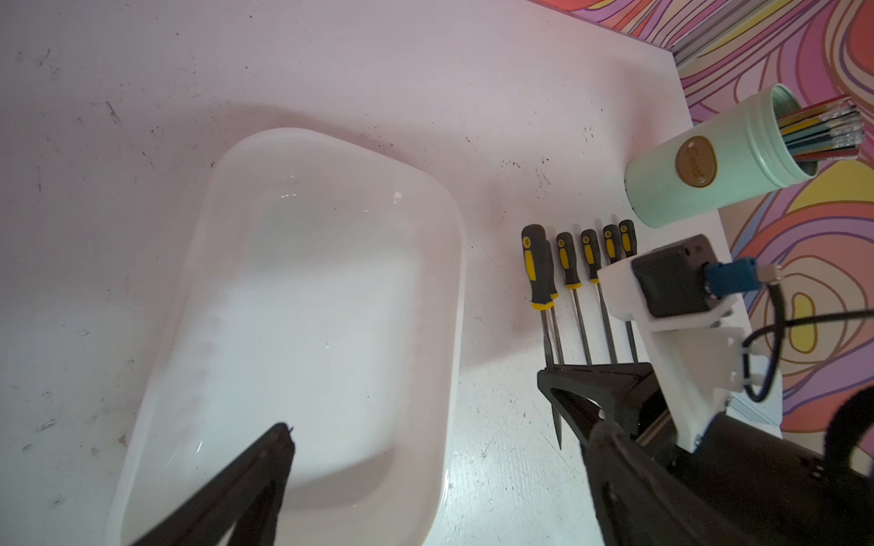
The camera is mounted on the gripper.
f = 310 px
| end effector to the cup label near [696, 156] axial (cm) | 31.9 |
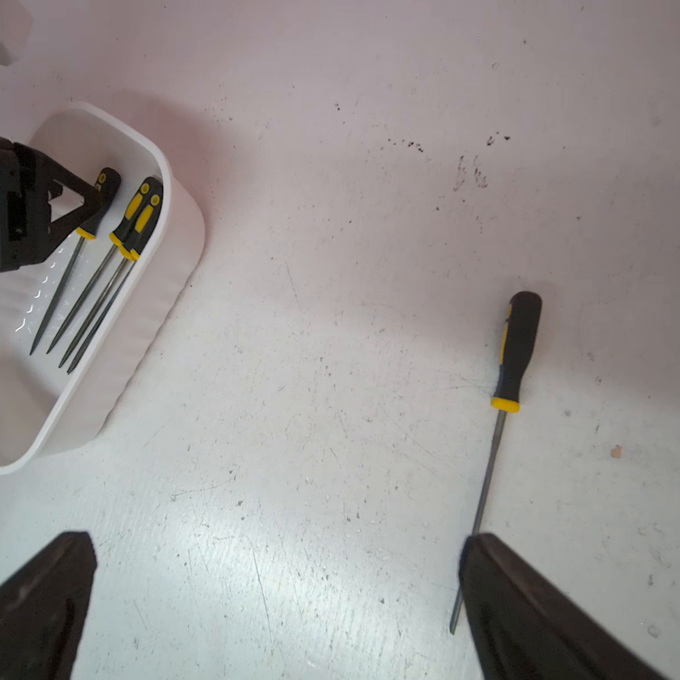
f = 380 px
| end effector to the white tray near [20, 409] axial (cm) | 21.1 |
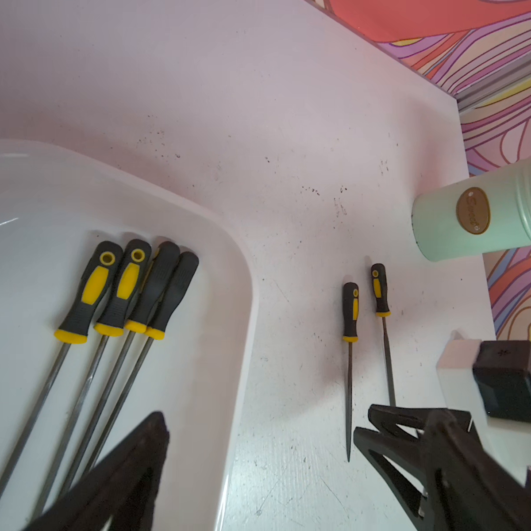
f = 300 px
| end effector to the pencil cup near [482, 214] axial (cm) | 30.3 |
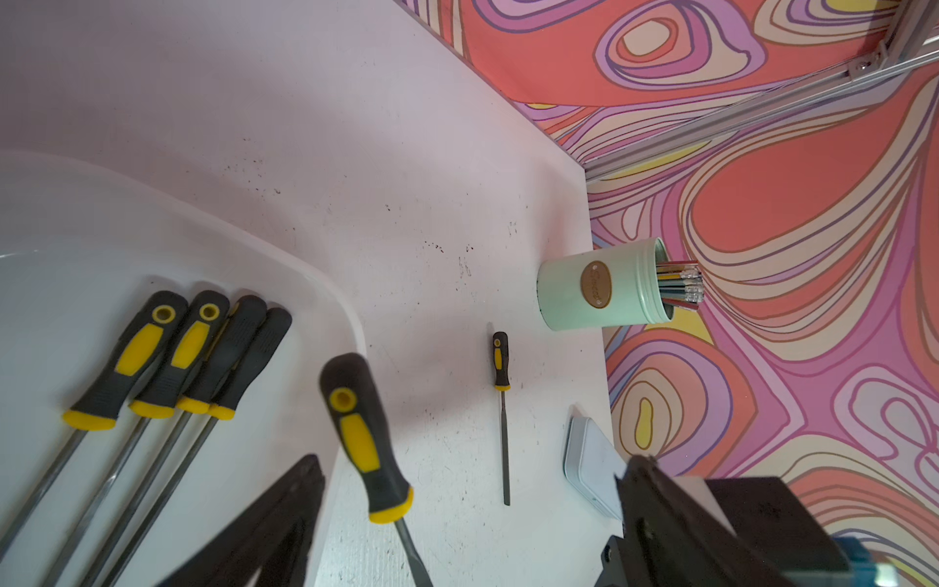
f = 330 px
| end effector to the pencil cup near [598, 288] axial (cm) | 31.8 |
